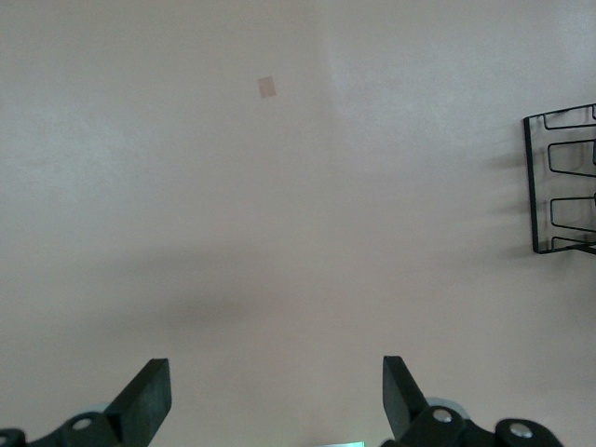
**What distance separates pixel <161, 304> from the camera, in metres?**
About 0.619 metres

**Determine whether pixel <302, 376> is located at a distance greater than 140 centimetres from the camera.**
Nope

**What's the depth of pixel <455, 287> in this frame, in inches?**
About 24.2 inches

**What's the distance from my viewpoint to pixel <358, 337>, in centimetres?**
About 62.9 centimetres

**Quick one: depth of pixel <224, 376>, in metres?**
About 0.640 metres

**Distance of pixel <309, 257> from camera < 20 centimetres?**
Nope

